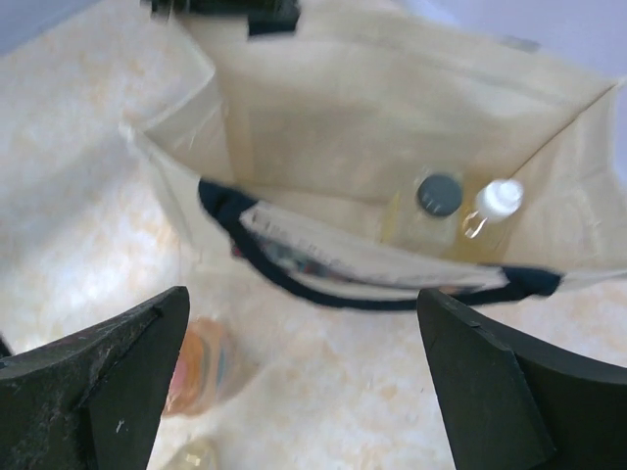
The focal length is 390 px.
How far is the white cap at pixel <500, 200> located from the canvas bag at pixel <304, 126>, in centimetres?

~18.8 centimetres

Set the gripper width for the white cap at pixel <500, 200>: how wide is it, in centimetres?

Best guess: 3.9 centimetres.

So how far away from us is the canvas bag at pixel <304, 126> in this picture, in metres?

0.371 metres, roughly.

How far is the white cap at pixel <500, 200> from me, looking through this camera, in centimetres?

31.1 centimetres from the camera.

